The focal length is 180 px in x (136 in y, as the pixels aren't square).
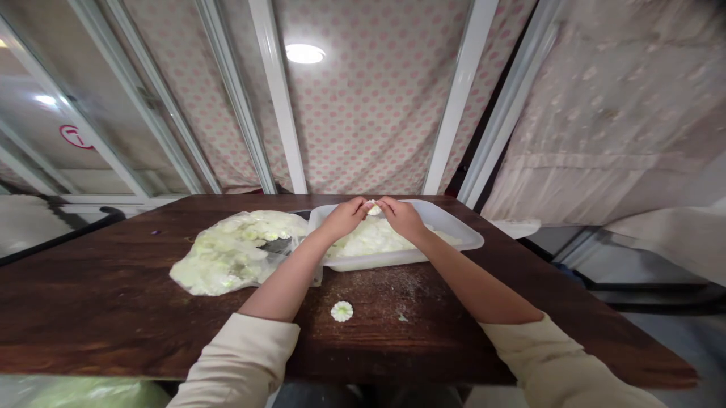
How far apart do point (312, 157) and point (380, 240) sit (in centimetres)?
63.3

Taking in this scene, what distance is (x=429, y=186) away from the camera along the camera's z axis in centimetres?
82.4

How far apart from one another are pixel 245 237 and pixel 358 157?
0.588 meters

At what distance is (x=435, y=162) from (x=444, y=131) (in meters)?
0.152

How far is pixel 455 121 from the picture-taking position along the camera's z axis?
25.74 inches

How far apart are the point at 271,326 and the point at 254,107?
880 mm

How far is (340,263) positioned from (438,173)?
692mm

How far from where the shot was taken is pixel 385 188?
884 mm

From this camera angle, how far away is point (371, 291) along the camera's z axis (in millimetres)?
327

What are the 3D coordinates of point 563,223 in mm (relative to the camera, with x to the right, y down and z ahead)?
(1065, 131, 910)

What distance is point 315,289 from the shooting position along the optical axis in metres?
0.330

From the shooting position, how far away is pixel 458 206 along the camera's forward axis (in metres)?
0.727

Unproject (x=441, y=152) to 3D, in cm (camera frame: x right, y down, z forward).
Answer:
(34.9, -28.2, 72.8)

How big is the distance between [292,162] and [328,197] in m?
0.315

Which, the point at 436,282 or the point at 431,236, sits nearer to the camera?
the point at 431,236

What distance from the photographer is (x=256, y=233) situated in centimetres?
46.7

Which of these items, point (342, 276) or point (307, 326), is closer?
point (307, 326)

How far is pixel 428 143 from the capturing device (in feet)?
2.426

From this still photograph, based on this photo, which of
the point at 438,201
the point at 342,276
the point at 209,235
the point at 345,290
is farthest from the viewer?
the point at 438,201

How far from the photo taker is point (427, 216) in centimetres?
50.9

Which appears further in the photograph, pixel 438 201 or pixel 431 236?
pixel 438 201

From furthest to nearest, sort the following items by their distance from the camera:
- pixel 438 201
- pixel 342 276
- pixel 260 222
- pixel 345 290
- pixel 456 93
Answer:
pixel 438 201 → pixel 456 93 → pixel 260 222 → pixel 342 276 → pixel 345 290

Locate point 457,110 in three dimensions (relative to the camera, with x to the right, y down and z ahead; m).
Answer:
(0.360, -0.442, 0.630)
